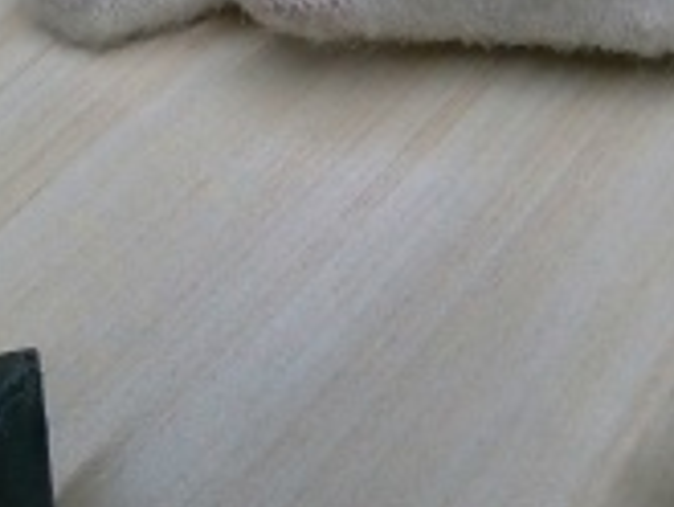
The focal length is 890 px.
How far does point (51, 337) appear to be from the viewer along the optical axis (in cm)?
11.4

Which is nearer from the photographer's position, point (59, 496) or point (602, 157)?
point (59, 496)

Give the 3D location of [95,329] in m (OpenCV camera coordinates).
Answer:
(-0.031, 0.010, 0.115)

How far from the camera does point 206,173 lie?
0.13 metres

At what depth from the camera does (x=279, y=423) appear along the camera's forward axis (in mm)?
108

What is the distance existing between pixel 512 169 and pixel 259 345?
0.05m

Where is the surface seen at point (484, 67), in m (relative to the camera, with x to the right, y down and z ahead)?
(0.023, -0.028, 0.141)

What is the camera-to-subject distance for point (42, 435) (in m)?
0.08

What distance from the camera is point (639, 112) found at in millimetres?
137

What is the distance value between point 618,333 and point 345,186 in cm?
4.3

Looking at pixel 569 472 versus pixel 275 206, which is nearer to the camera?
pixel 569 472

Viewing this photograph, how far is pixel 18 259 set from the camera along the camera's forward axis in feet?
0.40

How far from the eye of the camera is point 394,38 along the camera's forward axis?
0.14 m

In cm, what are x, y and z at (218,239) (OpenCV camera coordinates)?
(-1.6, -0.2, 12.3)

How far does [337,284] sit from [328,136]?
2.5 centimetres

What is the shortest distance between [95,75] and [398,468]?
0.253 feet

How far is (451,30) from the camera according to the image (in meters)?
0.13

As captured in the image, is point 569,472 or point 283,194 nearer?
point 569,472

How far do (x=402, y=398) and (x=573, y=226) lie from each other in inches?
1.43

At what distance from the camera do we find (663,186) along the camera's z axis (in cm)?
12.9

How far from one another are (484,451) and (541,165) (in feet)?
0.15
